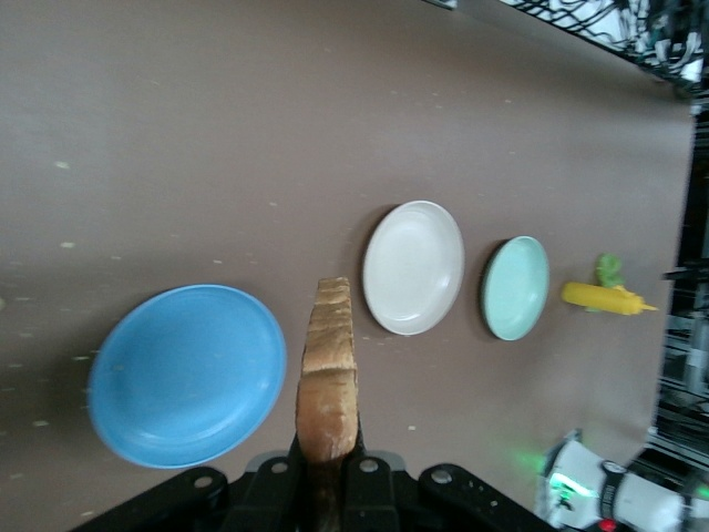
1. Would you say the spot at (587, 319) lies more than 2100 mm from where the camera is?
No.
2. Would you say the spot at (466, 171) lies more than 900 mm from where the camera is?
No.
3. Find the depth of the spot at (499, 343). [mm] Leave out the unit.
838
